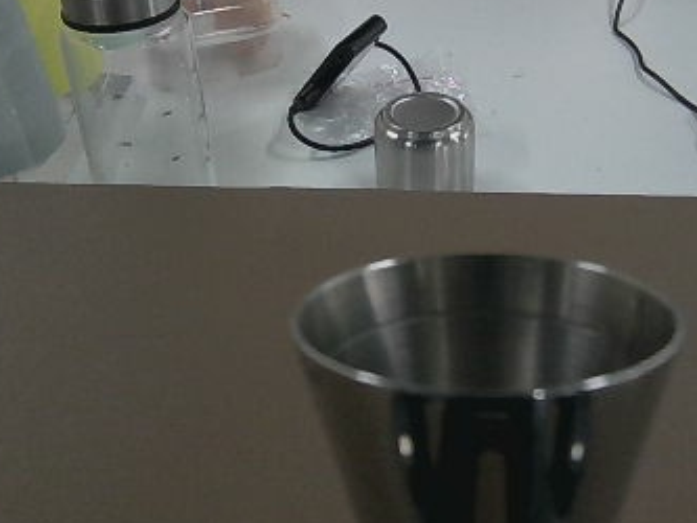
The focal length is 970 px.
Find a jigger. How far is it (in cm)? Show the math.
Position in the image: (476, 501)
Endpoints: (331, 445), (641, 445)
Span in pixels = 641 - 331 = 310 px
Actual span ≈ 5.5 cm
Depth = focal length * actual span / span in pixels = 970 * 5.5 / 310 = 17.2 cm
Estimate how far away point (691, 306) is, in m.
0.334
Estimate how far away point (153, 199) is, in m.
0.394
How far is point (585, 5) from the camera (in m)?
0.799
